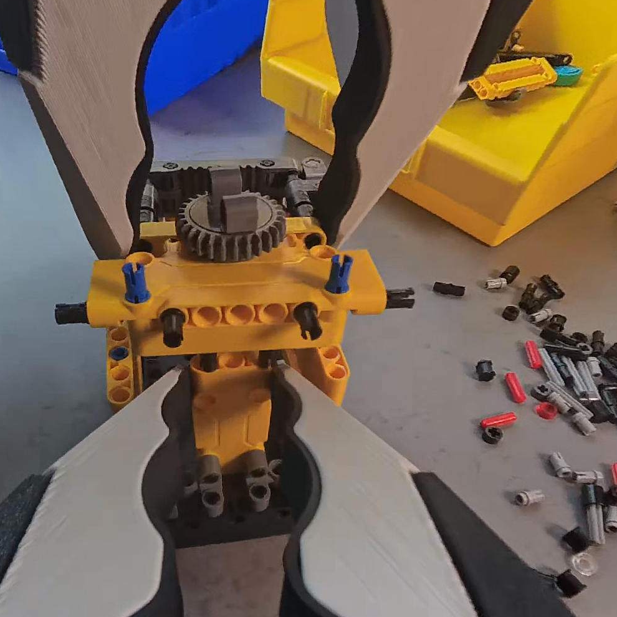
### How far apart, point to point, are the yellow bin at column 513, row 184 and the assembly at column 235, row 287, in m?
0.208 meters

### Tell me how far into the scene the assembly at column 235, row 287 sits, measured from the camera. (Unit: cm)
12.7 centimeters

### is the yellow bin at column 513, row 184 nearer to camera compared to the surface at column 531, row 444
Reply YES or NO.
NO

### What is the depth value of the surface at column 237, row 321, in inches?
5.0 inches

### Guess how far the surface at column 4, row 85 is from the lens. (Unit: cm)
44.5 centimeters

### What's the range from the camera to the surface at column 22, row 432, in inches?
7.9 inches

